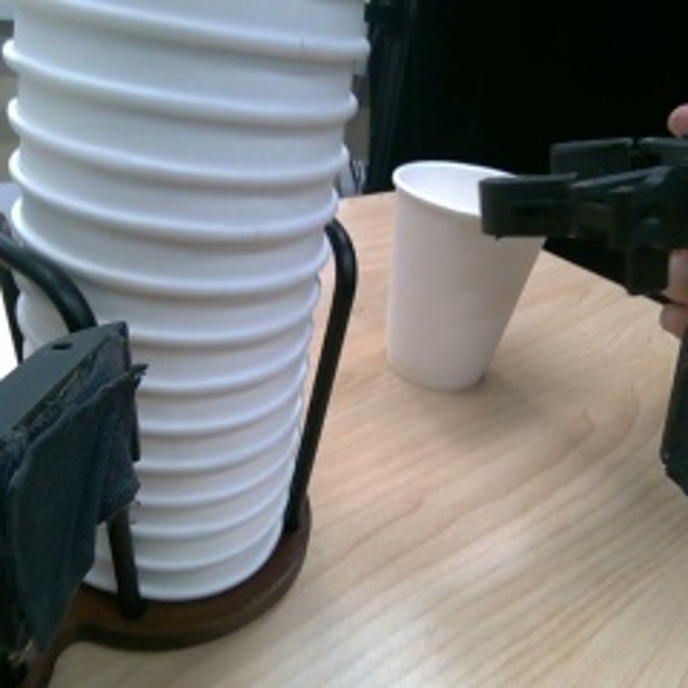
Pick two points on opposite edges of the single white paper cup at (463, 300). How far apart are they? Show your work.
True size ≈ 13.0 cm
Opposite edges: (459, 389), (470, 165)
Size in pixels = √((470 - 459)² + (389 - 165)²) = 224 px
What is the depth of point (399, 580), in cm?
23.9
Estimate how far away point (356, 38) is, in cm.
14.9
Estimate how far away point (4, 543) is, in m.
0.067
